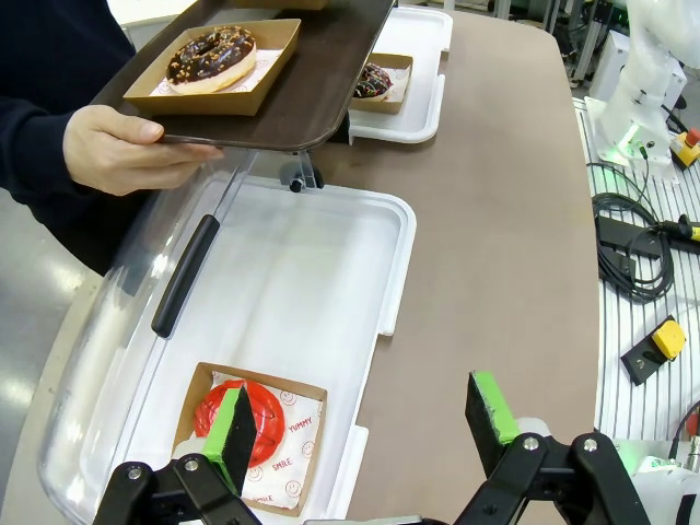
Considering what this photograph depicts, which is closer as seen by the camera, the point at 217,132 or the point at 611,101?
the point at 217,132

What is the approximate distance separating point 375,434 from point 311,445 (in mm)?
67

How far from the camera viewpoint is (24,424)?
1.10 m

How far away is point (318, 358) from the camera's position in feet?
1.38

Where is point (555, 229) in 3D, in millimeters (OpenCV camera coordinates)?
(279, -53, 487)

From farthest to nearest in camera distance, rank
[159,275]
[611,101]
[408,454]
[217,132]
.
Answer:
1. [611,101]
2. [159,275]
3. [408,454]
4. [217,132]

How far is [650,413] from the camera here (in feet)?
1.58

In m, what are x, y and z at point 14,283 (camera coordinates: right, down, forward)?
(-1.727, 0.080, 1.521)

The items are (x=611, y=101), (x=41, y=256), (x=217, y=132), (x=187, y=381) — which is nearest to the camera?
(x=217, y=132)

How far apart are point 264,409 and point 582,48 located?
93.64 inches

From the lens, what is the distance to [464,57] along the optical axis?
0.69 m

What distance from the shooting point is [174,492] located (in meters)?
0.09

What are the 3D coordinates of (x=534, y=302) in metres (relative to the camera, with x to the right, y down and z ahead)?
(0.222, 0.041, 0.441)

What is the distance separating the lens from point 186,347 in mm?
432

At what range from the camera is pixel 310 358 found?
0.42 metres

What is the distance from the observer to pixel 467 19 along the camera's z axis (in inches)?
30.50

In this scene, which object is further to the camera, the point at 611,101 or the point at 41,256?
the point at 41,256

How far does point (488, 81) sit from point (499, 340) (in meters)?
0.49

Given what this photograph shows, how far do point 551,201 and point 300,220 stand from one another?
0.35 m

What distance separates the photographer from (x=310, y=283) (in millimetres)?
462

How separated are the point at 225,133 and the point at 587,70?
235.7cm

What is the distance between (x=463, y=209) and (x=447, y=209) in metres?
0.02
